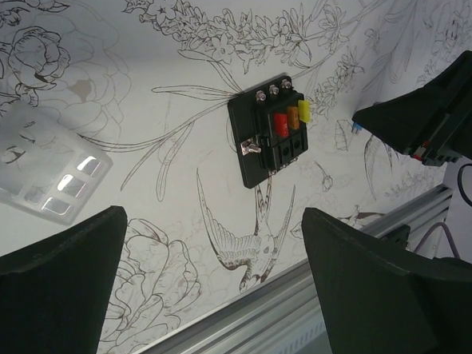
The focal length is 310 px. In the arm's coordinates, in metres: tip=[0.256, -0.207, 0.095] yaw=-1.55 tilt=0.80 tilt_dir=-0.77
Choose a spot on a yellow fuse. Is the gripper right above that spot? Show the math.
Yellow fuse: at (304, 106)
Going straight down, the gripper lands at: (131, 164)
Error right in the picture ≈ 0.145 m
Error up in the picture ≈ 0.031 m
Picture right, in the arm's axes = (cos(yaw), sin(yaw)) = (cos(-1.55), sin(-1.55)) = (0.021, -1.000)
Picture up, in the arm's axes = (-sin(yaw), cos(yaw)) = (1.000, 0.021)
Move = error right · picture right + error up · picture up = 0.145 · (0.021, -1.000) + 0.031 · (1.000, 0.021) = (0.034, -0.144) m
Goal = tip + move = (0.256, -0.207) + (0.034, -0.144) = (0.290, -0.351) m
Length of the move = √(0.034² + (-0.144)²) = 0.148 m
Lined up (within 0.02 m)? 0.148 ≥ 0.02, so no
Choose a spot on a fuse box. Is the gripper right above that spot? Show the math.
Fuse box: at (270, 114)
Going straight down, the gripper lands at: (131, 164)
Error right in the picture ≈ 0.113 m
Error up in the picture ≈ 0.027 m
Picture right, in the arm's axes = (cos(yaw), sin(yaw)) = (cos(-1.55), sin(-1.55)) = (0.021, -1.000)
Picture up, in the arm's axes = (-sin(yaw), cos(yaw)) = (1.000, 0.021)
Move = error right · picture right + error up · picture up = 0.113 · (0.021, -1.000) + 0.027 · (1.000, 0.021) = (0.029, -0.112) m
Goal = tip + move = (0.256, -0.207) + (0.029, -0.112) = (0.285, -0.319) m
Length of the move = √(0.029² + (-0.112)²) = 0.116 m
Lined up (within 0.02 m)? 0.116 ≥ 0.02, so no
